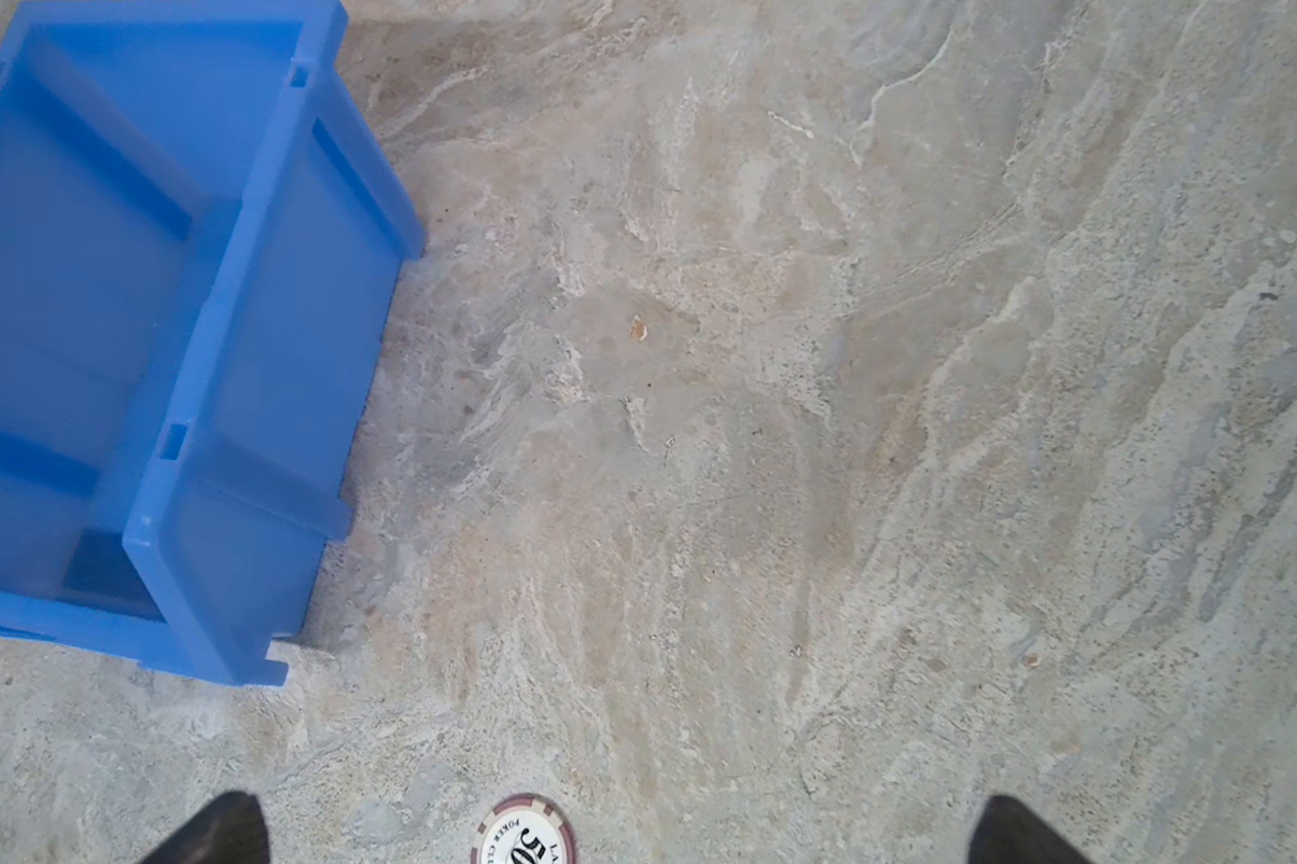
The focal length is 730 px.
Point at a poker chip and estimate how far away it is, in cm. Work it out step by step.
Location: (520, 861)
Edge pixels: (470, 859), (575, 859)
Span in pixels = 575 - 470 = 105 px
Physical span ~ 4.1 cm
Distance from the camera = focal length * physical span / span in pixels = 730 * 4.1 / 105 = 28.5 cm
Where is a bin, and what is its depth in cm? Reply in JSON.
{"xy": [68, 461], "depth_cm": 34.4}
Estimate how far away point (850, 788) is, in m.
0.263
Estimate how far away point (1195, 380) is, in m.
0.291
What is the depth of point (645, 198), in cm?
36.3
